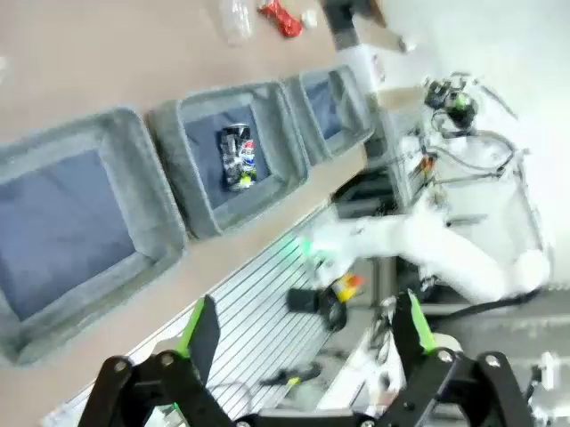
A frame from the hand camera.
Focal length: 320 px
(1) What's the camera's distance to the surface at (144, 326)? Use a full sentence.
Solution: From the lens, the surface at (144, 326) is about 431 millimetres away.
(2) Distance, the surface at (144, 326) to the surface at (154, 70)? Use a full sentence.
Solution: Measured in 3D, the distance from the surface at (144, 326) to the surface at (154, 70) is 409 millimetres.
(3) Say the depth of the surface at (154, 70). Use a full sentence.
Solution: The distance between the lens and the surface at (154, 70) is 467 millimetres.
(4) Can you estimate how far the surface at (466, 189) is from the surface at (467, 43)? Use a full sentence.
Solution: Measured point to point, the surface at (467, 43) and the surface at (466, 189) are 1713 millimetres apart.
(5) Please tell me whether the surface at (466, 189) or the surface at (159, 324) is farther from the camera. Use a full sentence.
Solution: Of the surface at (466, 189) and the surface at (159, 324), the camera is farther from the surface at (466, 189).
